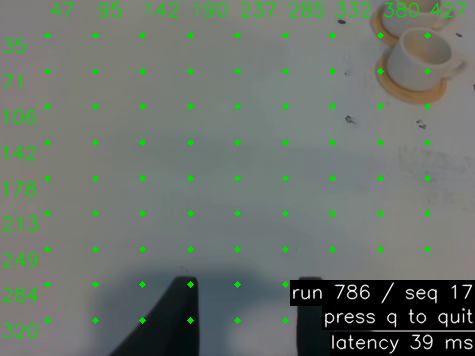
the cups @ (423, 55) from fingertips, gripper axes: 18.2 centimeters to the right; 1.3 centimeters up; 36.7 centimeters forward
